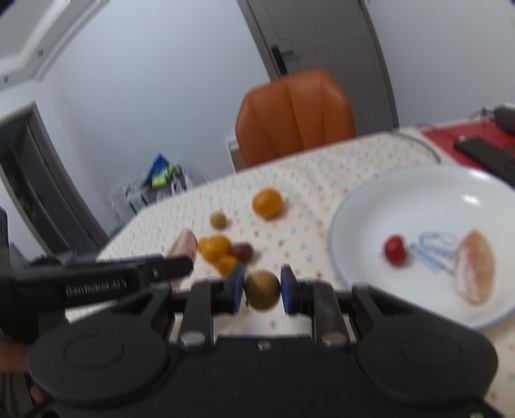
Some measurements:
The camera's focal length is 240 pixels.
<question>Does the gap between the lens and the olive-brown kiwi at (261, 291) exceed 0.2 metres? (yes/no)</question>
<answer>No</answer>
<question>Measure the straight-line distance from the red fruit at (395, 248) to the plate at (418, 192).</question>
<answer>Estimated: 0.10 metres.</answer>
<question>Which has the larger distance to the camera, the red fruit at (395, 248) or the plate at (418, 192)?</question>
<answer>The plate is farther.</answer>
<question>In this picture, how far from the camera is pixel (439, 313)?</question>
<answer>I'd estimate 0.13 metres.</answer>
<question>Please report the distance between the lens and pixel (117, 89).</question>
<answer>Looks like 1.72 metres.</answer>
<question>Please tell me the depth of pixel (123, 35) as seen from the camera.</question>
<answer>About 1.42 metres from the camera.</answer>
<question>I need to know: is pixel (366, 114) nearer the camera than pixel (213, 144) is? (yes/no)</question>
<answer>Yes</answer>
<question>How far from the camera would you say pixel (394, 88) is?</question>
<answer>1.45 metres, roughly.</answer>
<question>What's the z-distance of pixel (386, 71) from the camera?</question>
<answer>It's 1.44 metres away.</answer>
